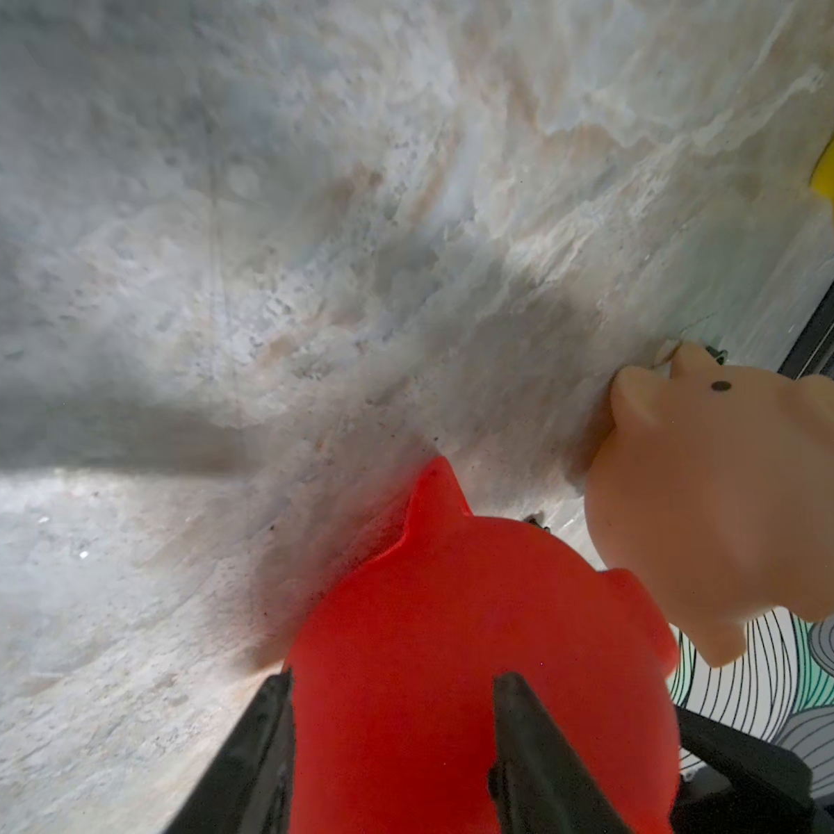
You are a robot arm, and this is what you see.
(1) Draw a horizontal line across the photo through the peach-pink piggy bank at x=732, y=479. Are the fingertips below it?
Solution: yes
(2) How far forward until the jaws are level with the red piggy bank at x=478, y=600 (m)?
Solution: 0.022
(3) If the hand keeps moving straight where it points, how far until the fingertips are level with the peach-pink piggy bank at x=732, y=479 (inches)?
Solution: 3.6
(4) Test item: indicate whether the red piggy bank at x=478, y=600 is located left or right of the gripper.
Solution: right
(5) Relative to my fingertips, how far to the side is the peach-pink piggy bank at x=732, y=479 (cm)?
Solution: 13.3 right
